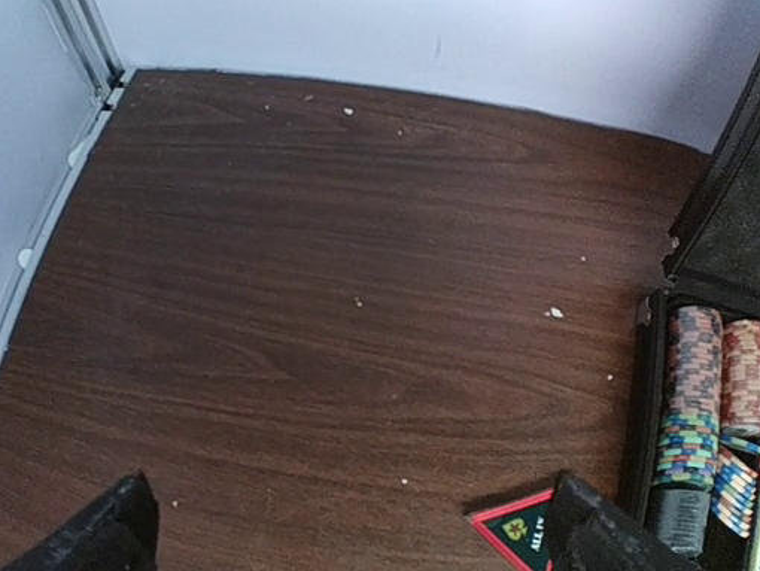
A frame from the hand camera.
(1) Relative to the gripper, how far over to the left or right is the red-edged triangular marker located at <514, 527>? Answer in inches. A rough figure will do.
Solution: 4 in to the right
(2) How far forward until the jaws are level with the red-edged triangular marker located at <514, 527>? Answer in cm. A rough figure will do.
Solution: roughly 9 cm
